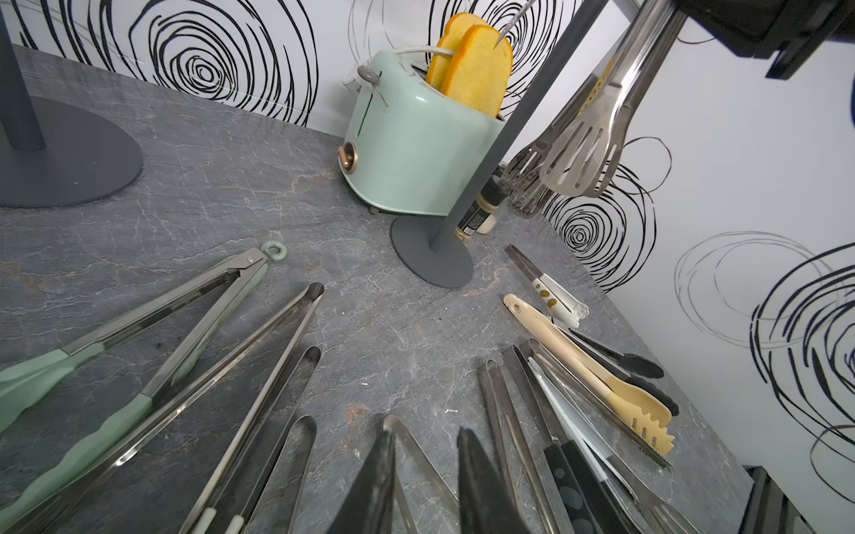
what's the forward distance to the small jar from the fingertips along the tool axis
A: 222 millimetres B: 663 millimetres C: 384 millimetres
C
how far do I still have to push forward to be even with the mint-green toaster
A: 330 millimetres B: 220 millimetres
A
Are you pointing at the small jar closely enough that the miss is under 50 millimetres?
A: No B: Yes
A
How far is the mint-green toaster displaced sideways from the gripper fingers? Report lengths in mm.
left: 5 millimetres
